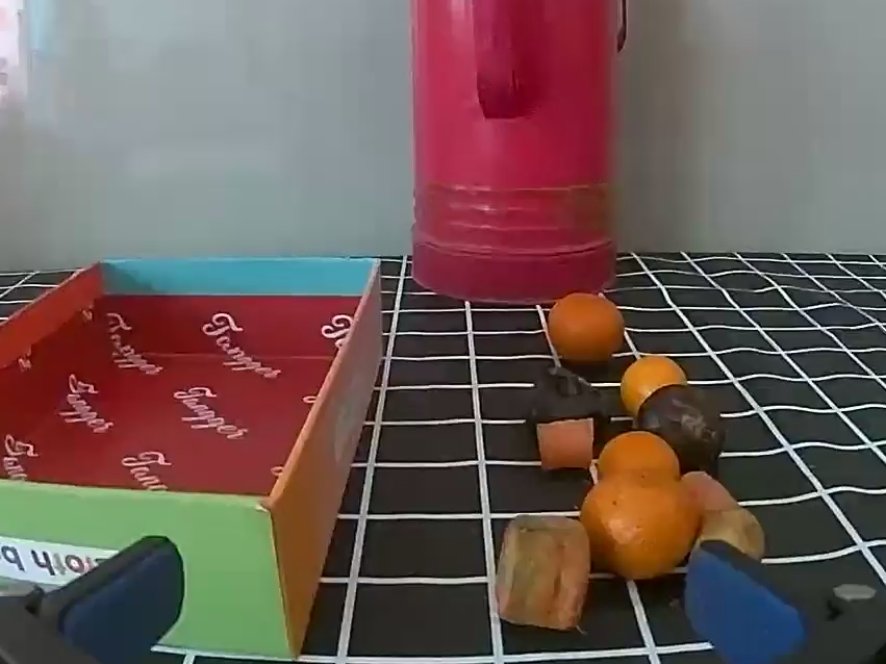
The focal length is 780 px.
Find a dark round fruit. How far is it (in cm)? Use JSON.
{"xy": [675, 413], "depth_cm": 31.0}
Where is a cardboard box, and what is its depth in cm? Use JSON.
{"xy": [195, 404], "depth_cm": 37.4}
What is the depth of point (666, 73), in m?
0.604
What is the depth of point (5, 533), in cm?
20.1
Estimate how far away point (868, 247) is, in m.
0.653
